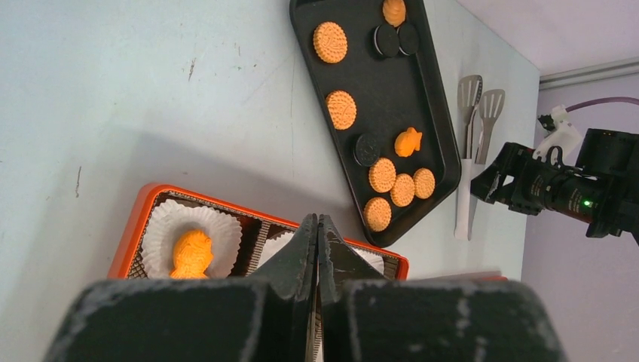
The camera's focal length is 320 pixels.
Across the image, toward the orange fish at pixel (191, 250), which way does the black tray at pixel (393, 86) need to go? Left or right? Return JSON.
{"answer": "left"}
Depth from the camera, the black tray at pixel (393, 86) as reference: is the orange fish farther or closer? Return JSON.
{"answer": "closer"}
In the camera image, is the orange fish up or down from the black tray at pixel (393, 86)? Return JSON.
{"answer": "down"}
